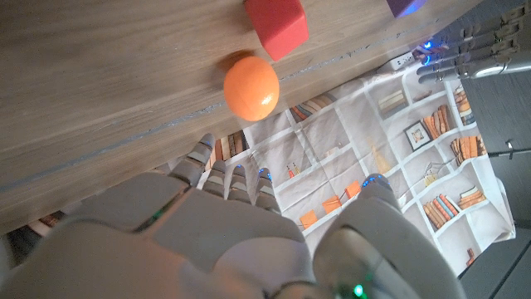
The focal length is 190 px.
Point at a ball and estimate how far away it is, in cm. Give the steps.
Position in the image: (251, 86)
Opposite edges: (230, 110), (272, 68)
Apparent size = sqrt((272 - 230)**2 + (110 - 68)**2) = 59 px
Real size ~ 7.1 cm
Distance from the camera = focal length * real size / apparent size = 190 * 7.1 / 59 = 22.9 cm
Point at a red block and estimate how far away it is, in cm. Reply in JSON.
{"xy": [276, 23], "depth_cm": 15.1}
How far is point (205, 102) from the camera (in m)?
0.298
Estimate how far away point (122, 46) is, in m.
0.143
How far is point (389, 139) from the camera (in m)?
0.720
